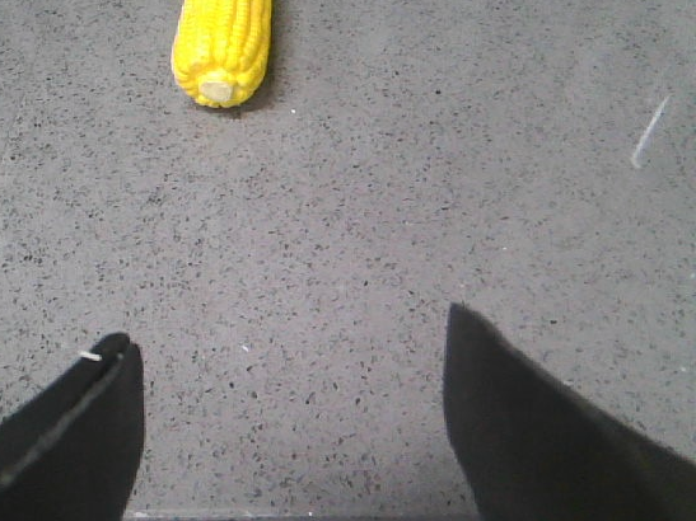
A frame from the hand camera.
The corn is on the left or the right of the end effector?
Left.

How far is the corn in front of your fingers, counting only the direction they point?
About 9.0 inches.

